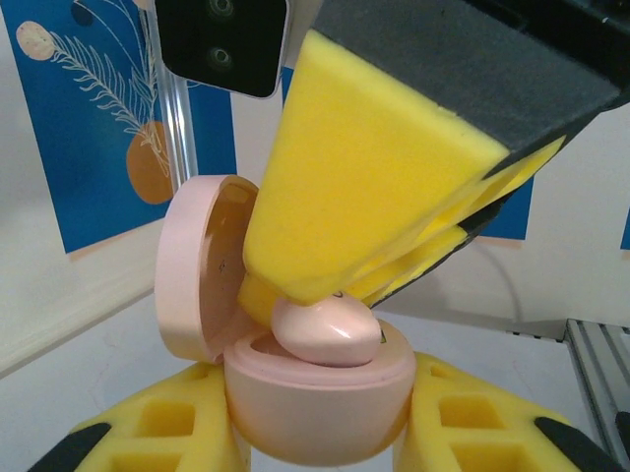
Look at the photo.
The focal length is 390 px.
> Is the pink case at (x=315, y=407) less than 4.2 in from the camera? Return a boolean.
True
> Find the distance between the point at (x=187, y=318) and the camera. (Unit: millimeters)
Looks like 67 mm.
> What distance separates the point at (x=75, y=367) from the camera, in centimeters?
53.6 cm or so.
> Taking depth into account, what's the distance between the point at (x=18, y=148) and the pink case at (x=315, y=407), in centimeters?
~64.3 cm
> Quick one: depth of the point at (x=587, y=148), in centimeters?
It's roughly 53.7 cm from the lens.
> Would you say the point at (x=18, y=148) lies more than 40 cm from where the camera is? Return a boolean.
True
